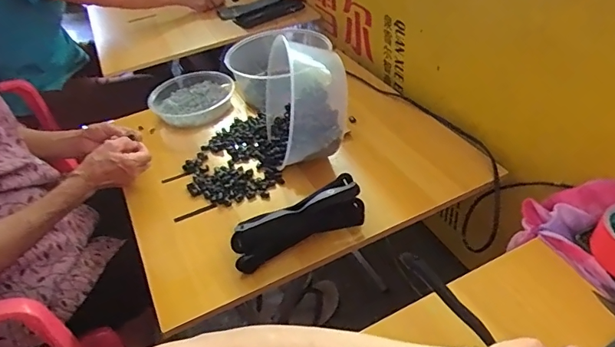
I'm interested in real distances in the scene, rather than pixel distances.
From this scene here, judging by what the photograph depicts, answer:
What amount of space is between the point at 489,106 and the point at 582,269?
59.9cm

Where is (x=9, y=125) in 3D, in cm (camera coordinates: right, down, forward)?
(-53.7, -8.6, 83.7)

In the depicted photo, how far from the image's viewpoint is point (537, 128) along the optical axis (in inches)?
43.11

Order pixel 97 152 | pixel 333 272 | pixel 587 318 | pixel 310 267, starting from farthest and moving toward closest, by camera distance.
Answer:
pixel 333 272, pixel 97 152, pixel 310 267, pixel 587 318

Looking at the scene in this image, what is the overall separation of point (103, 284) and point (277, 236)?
337mm

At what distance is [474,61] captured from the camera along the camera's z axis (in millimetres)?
1019

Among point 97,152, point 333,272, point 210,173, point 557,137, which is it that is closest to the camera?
point 97,152

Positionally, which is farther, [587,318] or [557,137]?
[557,137]

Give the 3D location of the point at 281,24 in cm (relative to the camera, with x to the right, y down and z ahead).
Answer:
(-7.6, -42.8, 133.4)

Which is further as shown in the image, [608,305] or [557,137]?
[557,137]

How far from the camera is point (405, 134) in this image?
3.611 ft

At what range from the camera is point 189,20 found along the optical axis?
1392mm

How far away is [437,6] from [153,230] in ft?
2.276

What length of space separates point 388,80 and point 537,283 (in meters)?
0.678

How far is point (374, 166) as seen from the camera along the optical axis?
1113 mm

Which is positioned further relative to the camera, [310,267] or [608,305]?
[310,267]

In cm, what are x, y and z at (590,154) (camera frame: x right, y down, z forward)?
(65.0, -4.3, 106.8)

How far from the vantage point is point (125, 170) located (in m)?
0.797

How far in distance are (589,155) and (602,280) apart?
62.0 cm

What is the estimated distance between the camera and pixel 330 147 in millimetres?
804

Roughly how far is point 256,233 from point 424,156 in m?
0.541

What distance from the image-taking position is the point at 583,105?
1.035 m

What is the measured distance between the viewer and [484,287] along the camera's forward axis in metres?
0.572
